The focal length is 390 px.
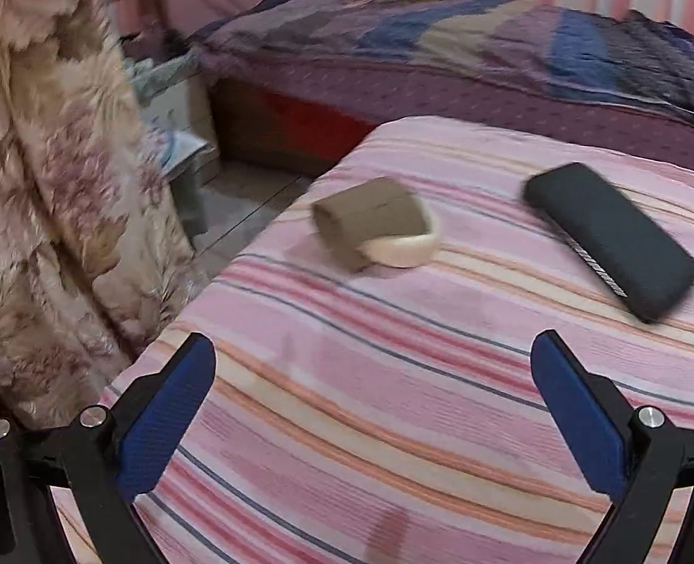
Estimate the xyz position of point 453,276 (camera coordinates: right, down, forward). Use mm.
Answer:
(66, -3, 235)

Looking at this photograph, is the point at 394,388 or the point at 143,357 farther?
the point at 143,357

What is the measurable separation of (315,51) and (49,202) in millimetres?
822

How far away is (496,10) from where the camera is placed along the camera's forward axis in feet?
3.52

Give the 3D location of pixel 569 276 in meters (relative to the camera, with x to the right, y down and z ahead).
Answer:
(0.145, 0.000, 0.225)

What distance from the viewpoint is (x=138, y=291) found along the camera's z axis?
1.193 ft

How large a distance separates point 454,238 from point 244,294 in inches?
5.66

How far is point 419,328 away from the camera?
0.691 feet

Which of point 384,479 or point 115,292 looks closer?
point 384,479

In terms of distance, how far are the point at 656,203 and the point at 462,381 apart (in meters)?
0.25

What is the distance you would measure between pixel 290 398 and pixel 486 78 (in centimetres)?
74.8

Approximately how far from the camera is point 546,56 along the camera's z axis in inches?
25.43

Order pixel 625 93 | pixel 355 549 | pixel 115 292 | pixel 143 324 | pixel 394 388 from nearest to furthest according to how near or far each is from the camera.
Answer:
1. pixel 355 549
2. pixel 394 388
3. pixel 115 292
4. pixel 143 324
5. pixel 625 93

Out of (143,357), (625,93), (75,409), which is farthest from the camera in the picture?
(625,93)

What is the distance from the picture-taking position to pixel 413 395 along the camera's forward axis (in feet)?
0.60

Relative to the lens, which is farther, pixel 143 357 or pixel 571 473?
pixel 143 357

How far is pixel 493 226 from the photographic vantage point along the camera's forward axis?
0.862 ft

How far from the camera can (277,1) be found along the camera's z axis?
1.21 m

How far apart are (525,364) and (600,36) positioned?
4.057 ft

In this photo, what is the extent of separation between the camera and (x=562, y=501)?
0.443ft

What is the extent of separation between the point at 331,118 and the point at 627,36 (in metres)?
1.15

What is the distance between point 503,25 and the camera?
0.82 m

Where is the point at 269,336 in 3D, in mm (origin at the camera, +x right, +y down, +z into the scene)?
(-44, 31, 213)
